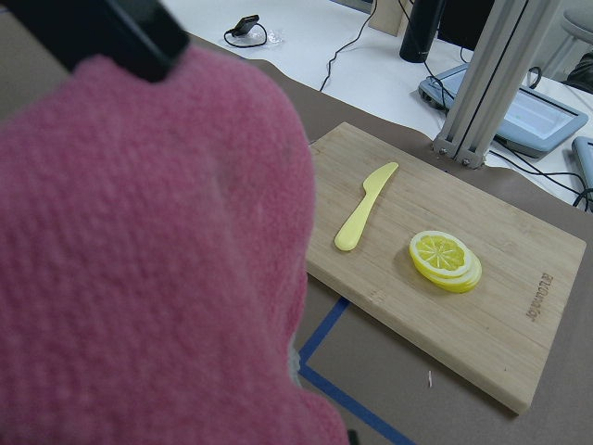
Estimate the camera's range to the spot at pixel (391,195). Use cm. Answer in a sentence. The depth is 49.3cm.
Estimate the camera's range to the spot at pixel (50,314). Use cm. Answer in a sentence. The depth is 6.3cm.
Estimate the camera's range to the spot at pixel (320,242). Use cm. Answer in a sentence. The depth is 42.8cm.
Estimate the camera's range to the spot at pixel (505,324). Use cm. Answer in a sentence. The depth is 38.2cm.
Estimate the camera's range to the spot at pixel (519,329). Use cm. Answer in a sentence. The depth is 38.1cm.
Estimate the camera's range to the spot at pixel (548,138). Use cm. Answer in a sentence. The depth is 81.2cm.
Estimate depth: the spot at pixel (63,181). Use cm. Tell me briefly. 6.4cm or so.
